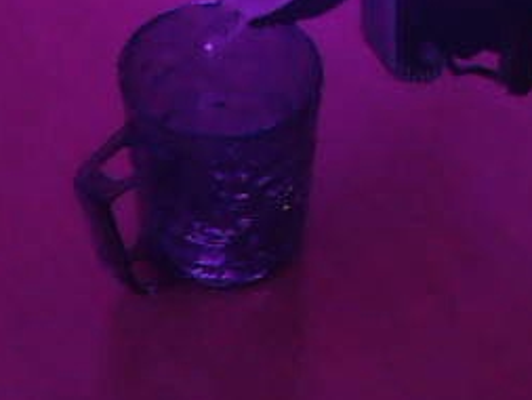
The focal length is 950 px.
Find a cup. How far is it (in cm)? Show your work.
Location: (221, 93)
Edges: (180, 279), (214, 3)
Size in pixels = √((214 − 180)² + (279 − 3)²) = 278 px
Physical size ≈ 11.6 cm
Distance = focal length × physical size / size in pixels = 950 × 11.6 / 278 = 39.6 cm
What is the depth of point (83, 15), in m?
0.53
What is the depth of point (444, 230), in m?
0.44
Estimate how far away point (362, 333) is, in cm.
40.0
